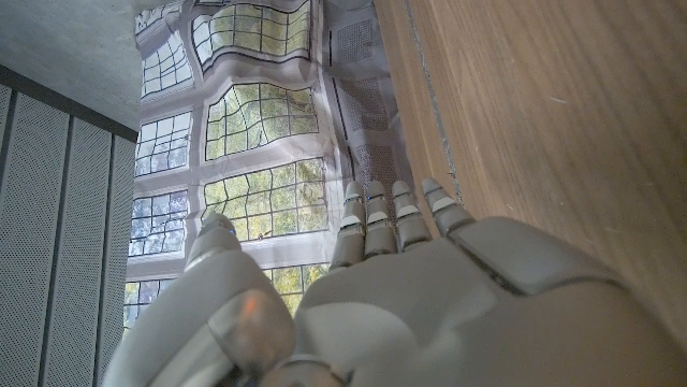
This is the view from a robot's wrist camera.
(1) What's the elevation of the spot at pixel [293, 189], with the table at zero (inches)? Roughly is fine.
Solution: 11 inches
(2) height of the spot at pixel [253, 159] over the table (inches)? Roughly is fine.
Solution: 15 inches
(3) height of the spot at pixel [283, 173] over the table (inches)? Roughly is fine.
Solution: 12 inches
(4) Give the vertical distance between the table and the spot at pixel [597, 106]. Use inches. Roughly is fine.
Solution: 0 inches
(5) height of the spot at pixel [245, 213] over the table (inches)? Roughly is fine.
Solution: 16 inches
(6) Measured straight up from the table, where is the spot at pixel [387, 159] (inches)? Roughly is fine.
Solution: 2 inches
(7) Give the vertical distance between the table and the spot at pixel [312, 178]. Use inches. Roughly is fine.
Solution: 9 inches
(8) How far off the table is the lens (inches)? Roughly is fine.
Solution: 4 inches
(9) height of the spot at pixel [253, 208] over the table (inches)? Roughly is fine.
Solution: 16 inches
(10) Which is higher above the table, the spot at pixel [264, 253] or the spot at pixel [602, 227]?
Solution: the spot at pixel [264, 253]
